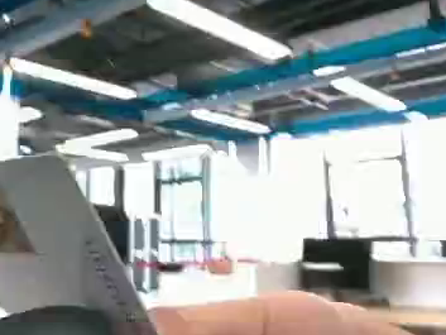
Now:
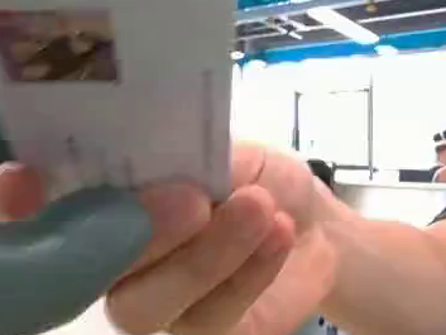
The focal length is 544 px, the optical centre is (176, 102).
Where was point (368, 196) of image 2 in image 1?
[410, 274]
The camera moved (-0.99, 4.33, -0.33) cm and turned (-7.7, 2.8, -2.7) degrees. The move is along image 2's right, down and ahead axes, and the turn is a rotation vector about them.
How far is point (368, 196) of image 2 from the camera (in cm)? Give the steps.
In image 1: (410, 274)
Lens distortion: small
Without the rotation = (410, 274) rotated by (7.7, -2.8, 2.7) degrees = (366, 204)
Disparity in y = 204 − 196 = 8 px, too small to triangulate
Estimated depth ≈ 270.0 cm
